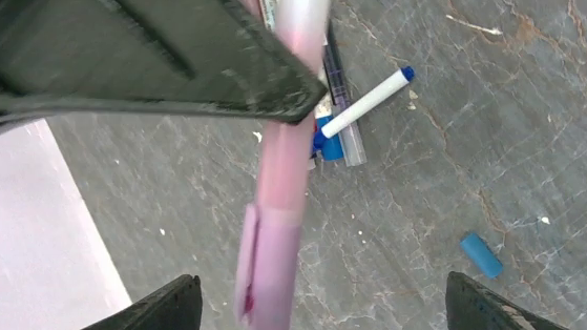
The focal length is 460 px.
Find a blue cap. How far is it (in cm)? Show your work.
Location: (474, 246)
Edge pixels: (466, 238), (498, 274)
Size in the image = sqrt((498 - 466)**2 + (274 - 238)**2) = 48 px
True size ~ 3.0 cm
Distance from the camera = focal length * true size / size in the image = 460 * 3.0 / 48 = 28.8 cm
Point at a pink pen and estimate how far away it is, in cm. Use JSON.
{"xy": [273, 219], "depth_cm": 14.1}
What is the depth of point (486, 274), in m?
0.288
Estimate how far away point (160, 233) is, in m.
0.516
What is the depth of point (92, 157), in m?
0.549
